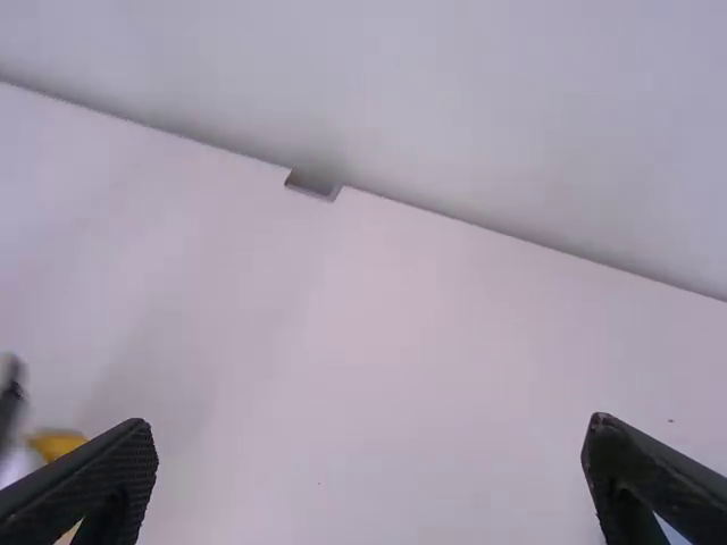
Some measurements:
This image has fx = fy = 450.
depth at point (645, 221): 45.9 centimetres
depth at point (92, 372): 38.0 centimetres
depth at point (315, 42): 42.8 centimetres
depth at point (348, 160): 52.9 centimetres
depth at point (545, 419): 39.0 centimetres
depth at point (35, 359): 38.2 centimetres
